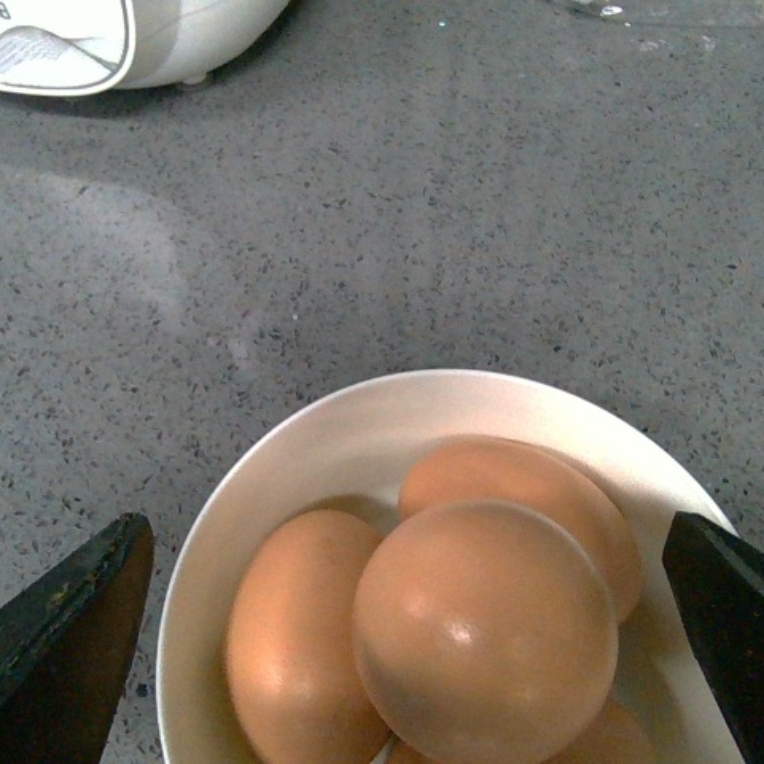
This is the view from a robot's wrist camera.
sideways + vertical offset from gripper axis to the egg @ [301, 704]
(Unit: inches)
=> Left 0.6 in, down 1.7 in
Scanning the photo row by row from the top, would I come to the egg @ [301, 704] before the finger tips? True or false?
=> False
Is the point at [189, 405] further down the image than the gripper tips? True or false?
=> False
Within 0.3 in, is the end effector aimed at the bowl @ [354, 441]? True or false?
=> False
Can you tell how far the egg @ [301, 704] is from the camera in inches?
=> 4.8 in
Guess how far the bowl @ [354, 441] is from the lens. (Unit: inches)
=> 6.0 in
